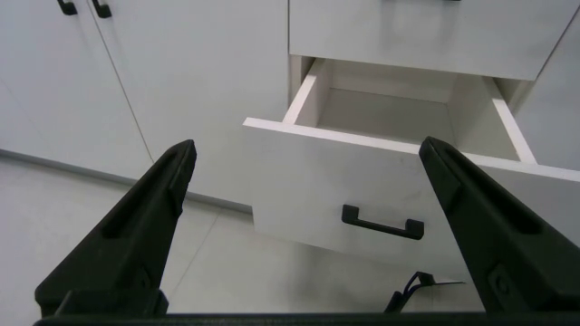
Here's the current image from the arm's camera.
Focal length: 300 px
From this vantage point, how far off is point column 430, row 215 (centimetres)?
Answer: 37.7 centimetres
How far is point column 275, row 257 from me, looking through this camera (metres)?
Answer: 0.778 metres
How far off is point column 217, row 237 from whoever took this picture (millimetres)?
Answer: 822 millimetres
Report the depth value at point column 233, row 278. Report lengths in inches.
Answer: 29.5 inches
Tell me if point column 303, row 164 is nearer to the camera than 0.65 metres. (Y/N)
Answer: Y
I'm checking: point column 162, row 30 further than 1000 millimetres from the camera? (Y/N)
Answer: N
